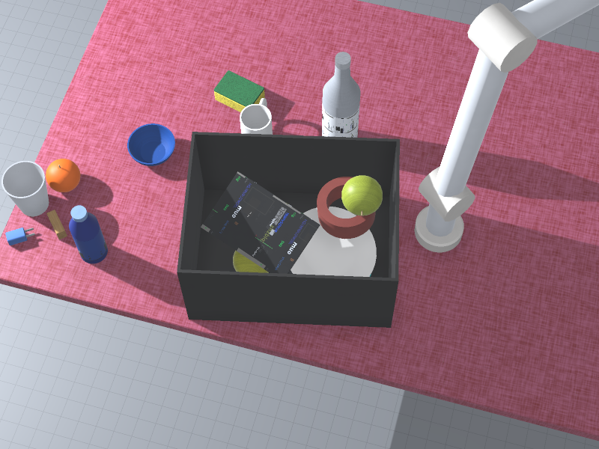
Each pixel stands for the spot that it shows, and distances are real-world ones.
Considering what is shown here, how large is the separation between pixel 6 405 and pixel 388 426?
39.11 inches

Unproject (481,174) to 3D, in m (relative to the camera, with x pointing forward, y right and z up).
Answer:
(2.362, 0.385, 0.105)

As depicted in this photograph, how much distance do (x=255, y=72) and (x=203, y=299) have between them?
608 millimetres

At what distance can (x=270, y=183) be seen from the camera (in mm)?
2313

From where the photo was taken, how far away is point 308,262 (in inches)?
86.04

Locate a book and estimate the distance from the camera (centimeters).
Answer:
(260, 225), 212.7 centimeters

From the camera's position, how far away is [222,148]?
2198 mm

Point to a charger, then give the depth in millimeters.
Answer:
(18,236), 2281 millimeters

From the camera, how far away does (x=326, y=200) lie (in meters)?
2.170

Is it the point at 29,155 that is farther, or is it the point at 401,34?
the point at 29,155

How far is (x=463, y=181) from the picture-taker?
2.077 metres

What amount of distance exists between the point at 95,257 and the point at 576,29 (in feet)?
6.120

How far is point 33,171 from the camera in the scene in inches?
90.25

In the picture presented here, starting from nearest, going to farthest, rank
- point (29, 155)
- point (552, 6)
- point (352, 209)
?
point (552, 6)
point (352, 209)
point (29, 155)

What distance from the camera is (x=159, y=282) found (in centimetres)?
225.4

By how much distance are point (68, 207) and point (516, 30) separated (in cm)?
105.1

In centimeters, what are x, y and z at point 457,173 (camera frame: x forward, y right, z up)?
(204.7, 28.8, 9.4)

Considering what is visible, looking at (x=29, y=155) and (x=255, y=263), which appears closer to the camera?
(x=255, y=263)

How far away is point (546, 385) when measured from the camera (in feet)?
7.039
